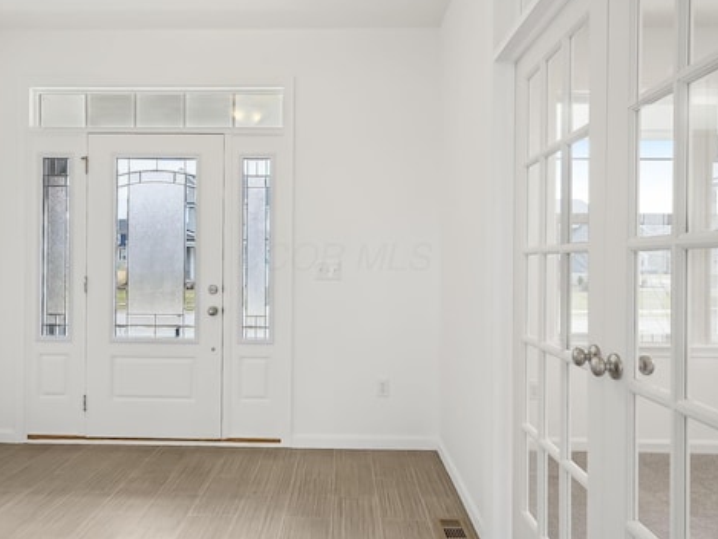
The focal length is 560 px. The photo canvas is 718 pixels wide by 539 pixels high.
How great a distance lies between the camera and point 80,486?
10.2 feet

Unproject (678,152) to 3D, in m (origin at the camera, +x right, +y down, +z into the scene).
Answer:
(0.72, -0.26, 1.29)

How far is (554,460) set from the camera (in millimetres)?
1964

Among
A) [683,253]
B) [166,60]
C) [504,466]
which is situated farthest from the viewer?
[166,60]

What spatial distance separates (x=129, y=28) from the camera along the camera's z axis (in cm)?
377

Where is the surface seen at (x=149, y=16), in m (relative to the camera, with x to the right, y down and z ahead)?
(-1.39, -1.67, 3.59)

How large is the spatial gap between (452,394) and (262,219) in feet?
5.61

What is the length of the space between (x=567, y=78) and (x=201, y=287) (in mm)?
2747

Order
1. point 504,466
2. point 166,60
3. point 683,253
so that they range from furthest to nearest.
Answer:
point 166,60 > point 504,466 > point 683,253

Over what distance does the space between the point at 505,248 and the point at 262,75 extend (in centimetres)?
227

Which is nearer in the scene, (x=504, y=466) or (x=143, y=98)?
(x=504, y=466)

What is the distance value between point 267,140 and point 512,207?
78.8 inches

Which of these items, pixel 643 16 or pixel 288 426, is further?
pixel 288 426

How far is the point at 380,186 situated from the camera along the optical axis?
12.7 ft

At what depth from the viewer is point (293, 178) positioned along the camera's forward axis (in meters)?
3.82

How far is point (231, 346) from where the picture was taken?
3.85 metres

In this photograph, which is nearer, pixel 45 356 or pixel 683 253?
pixel 683 253

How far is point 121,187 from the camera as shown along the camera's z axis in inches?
150

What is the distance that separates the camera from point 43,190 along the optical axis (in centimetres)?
383

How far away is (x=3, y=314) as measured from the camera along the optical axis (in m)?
3.84

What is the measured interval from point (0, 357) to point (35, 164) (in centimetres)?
138

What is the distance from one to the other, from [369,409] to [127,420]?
5.53ft

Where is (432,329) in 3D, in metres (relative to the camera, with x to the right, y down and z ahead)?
(0.50, 0.42, 3.90)
